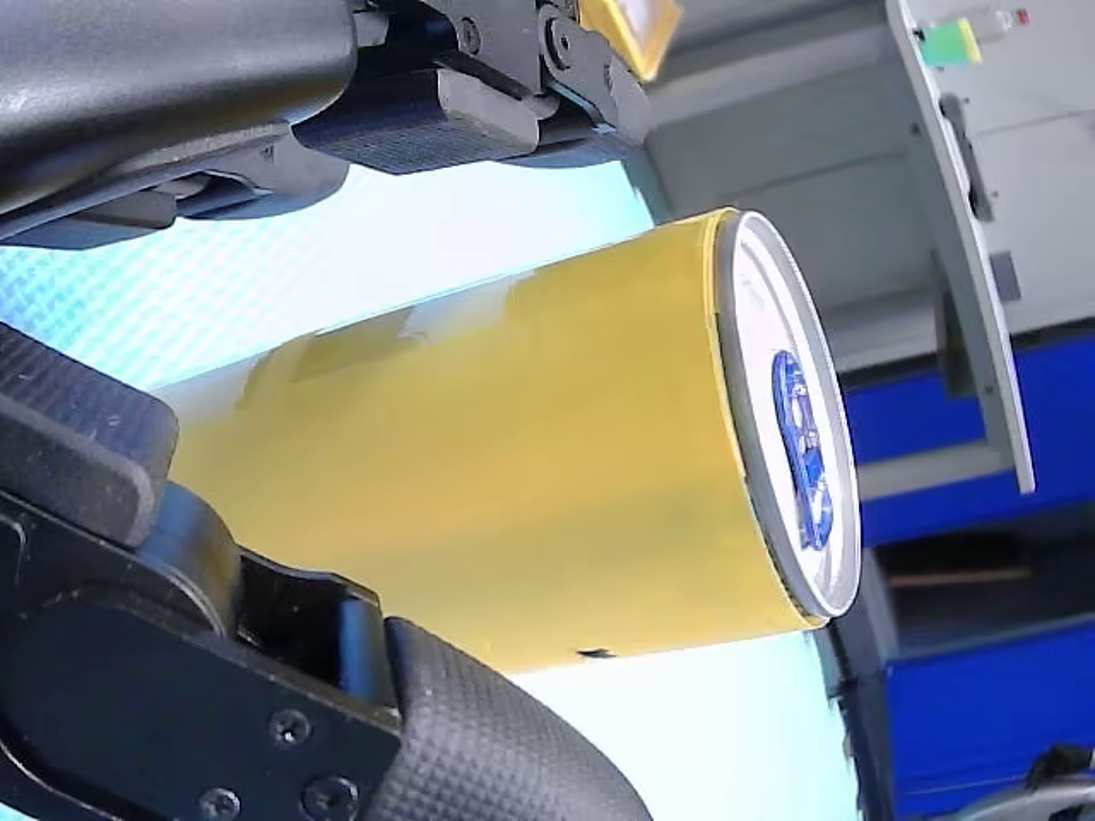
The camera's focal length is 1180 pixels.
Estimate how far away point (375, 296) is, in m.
0.318
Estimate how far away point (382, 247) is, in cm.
32.7
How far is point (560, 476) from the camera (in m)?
0.136
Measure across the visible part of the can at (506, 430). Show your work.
Real size ≈ 5.1 cm
Endpoints: (463, 291), (578, 660)
Apparent size = √((578 − 463)² + (660 − 291)²) = 387 px
